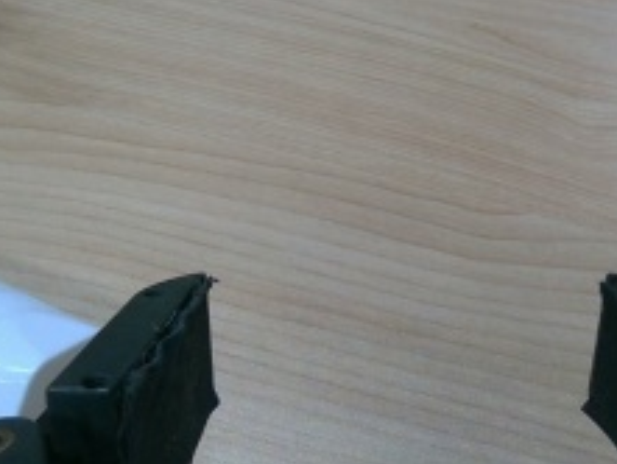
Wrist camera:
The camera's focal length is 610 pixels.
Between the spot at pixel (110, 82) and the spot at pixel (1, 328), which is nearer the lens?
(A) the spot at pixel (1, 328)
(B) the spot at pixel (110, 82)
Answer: (A)
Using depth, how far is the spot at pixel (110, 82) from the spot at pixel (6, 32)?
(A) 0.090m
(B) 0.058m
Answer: (B)
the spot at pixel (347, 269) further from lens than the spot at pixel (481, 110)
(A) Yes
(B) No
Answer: (B)
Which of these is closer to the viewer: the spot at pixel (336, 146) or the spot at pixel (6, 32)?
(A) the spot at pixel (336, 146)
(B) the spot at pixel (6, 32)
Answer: (A)
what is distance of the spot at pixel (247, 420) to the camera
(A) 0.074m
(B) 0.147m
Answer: (B)
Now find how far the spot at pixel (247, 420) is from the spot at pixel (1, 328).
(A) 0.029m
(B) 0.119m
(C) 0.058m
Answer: (C)
